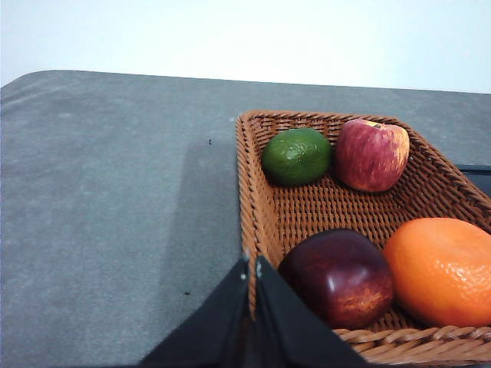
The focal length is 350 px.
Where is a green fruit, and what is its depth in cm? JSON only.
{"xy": [297, 157], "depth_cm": 33.4}
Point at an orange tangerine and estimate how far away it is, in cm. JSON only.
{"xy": [439, 270], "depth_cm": 20.6}
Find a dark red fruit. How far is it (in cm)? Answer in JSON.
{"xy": [341, 277], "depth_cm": 19.2}
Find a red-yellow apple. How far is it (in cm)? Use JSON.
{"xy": [372, 153], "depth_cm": 32.8}
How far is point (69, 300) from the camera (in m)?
0.24
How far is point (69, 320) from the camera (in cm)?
23.1
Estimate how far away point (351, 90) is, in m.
0.71
